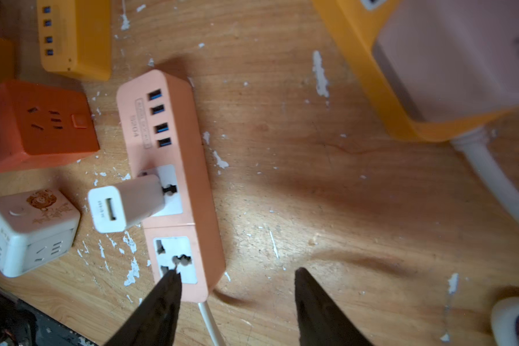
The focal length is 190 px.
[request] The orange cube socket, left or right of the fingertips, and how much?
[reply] 17.0 centimetres to the left
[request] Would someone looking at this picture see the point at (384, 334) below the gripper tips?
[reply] Yes
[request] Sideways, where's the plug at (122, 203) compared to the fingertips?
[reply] 6.7 centimetres to the left
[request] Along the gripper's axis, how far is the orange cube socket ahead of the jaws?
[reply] 9.6 centimetres
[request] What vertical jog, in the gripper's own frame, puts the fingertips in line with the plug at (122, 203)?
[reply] 2.1 centimetres up
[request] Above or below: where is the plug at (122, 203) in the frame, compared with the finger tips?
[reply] Above
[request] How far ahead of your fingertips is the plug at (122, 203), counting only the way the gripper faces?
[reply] 2.9 centimetres
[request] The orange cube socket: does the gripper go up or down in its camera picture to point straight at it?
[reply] Up
